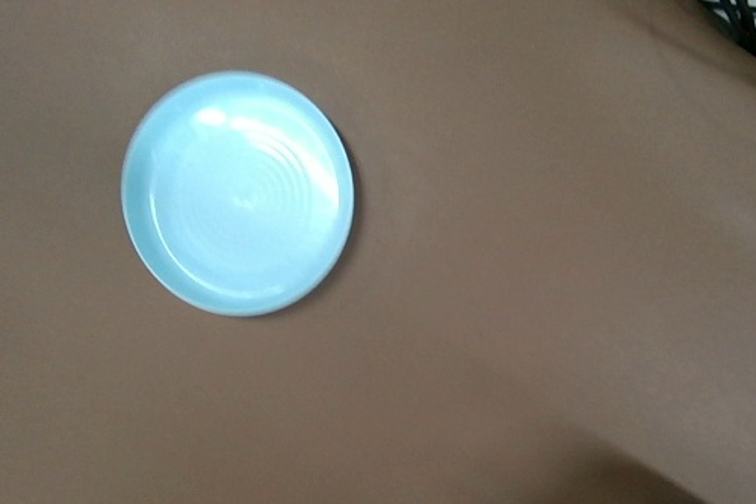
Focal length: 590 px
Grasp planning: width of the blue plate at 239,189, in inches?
The blue plate at 239,189: about 7 in.

